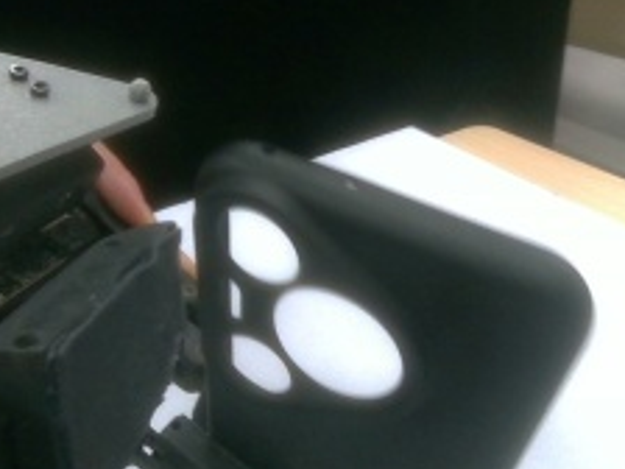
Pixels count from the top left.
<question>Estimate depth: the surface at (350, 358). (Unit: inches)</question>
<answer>5.0 inches</answer>
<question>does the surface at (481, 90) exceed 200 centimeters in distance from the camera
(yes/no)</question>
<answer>no</answer>
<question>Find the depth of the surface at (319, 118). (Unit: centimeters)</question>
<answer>136.4 centimeters</answer>
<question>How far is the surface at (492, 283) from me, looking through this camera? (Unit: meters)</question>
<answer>0.101 meters</answer>
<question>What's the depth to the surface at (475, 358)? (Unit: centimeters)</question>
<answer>11.0 centimeters</answer>
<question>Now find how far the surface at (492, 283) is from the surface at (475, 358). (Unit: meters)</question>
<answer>0.017 meters</answer>
